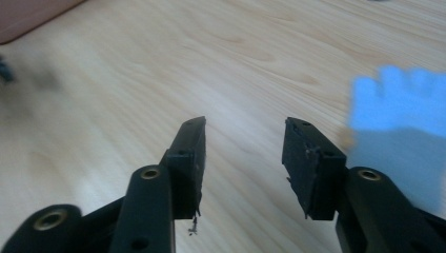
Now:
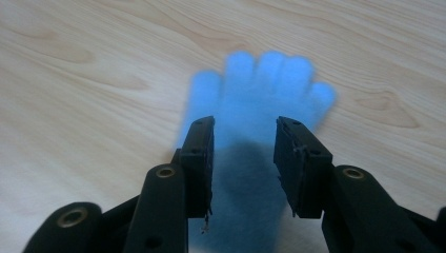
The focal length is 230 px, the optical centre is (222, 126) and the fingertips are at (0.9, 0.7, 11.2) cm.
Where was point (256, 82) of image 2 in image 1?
[411, 90]
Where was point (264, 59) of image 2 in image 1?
[413, 74]
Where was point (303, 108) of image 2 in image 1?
out of view
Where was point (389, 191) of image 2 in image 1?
out of view
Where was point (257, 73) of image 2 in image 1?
[410, 83]
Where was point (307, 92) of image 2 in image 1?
out of view
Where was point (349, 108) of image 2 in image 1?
out of view
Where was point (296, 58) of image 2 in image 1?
[440, 75]
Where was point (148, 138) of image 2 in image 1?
[324, 118]
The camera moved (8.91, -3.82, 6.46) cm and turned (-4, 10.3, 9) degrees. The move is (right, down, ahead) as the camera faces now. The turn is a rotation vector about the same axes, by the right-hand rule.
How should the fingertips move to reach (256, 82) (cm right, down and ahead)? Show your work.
Same point in image 1: (411, 90)
Lens distortion: small
Corrected for the turn = (411, 90) rotated by (4, -10.3, -9) degrees = (345, 55)
Shift in x = 345 - 256 = 89 px
Pixels from centre = 345 - 222 = 123 px
Depth = (focal length * move right - pixels from centre * move ahead) / shift = (230 * 8.91 - 123 * 6.46) / 89 = (2049.3 - 794.58) / 89 = 1254.72 / 89 = 14.1 cm
Right of the camera = (x - centre x) * depth / focal length = (256 - 222) * 14.1 / 230 = 2.1 cm
Down from the camera = (y - centre y) * depth / focal length = (82 - 126) * 14.1 / 230 = -2.7 cm
From the fingertips = (right, down, depth) - fingertips = (2.1, -2.7, 14.1) - (0.9, 0.7, 11.2) = (1.2, -3.4, 2.9) cm
Between the fingers? no
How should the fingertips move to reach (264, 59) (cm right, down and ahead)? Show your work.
Same point in image 1: (413, 74)
Lens distortion: small
Corrected for the turn = (413, 74) rotated by (4, -10.3, -9) degrees = (345, 40)
Shift in x = 345 - 264 = 81 px
Pixels from centre = 345 - 222 = 123 px
Depth = (focal length * move right - pixels from centre * move ahead) / shift = (230 * 8.91 - 123 * 6.46) / 81 = (2049.3 - 794.58) / 81 = 1254.72 / 81 = 15.5 cm
Right of the camera = (x - centre x) * depth / focal length = (264 - 222) * 15.5 / 230 = 2.8 cm
Down from the camera = (y - centre y) * depth / focal length = (59 - 126) * 15.5 / 230 = -4.5 cm
From the fingertips = (right, down, depth) - fingertips = (2.8, -4.5, 15.5) - (0.9, 0.7, 11.2) = (1.9, -5.2, 4.3) cm
Between the fingers? no
